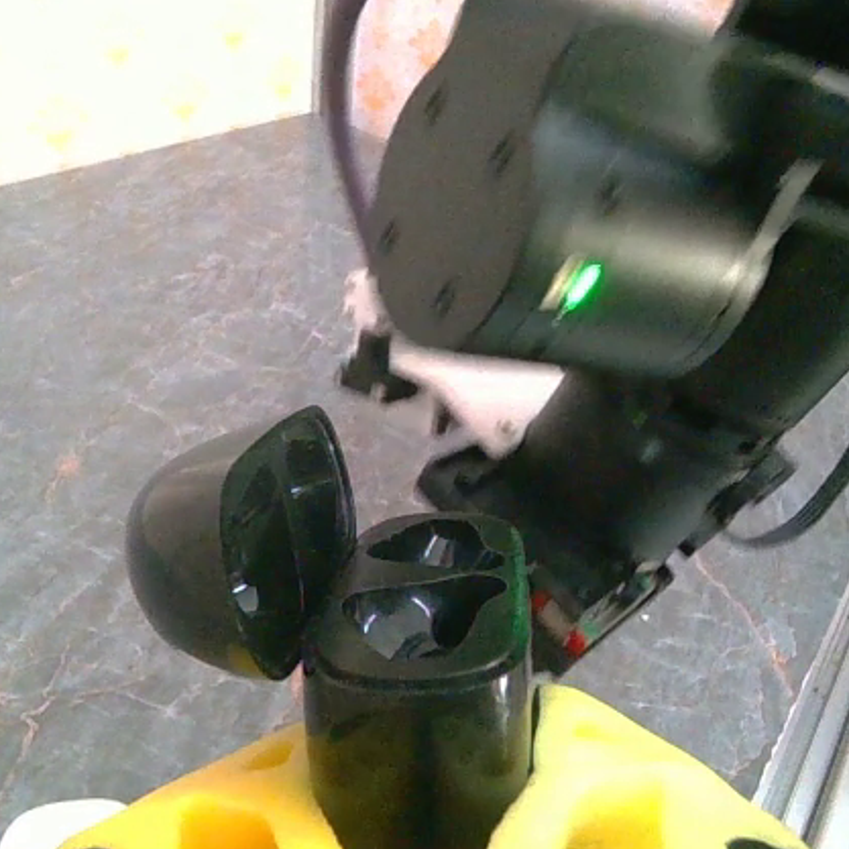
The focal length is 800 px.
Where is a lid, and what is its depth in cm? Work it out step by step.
Location: (243, 534)
Opposite edges: (212, 440), (286, 675)
Span in the image = √((286 - 212)² + (675 - 440)²) = 246 px
True span ≈ 2.4 cm
Depth = focal length · true span / span in the image = 800 · 2.4 / 246 = 7.8 cm
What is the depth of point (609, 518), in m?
0.216
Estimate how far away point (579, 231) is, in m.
0.130
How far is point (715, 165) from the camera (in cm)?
14.4
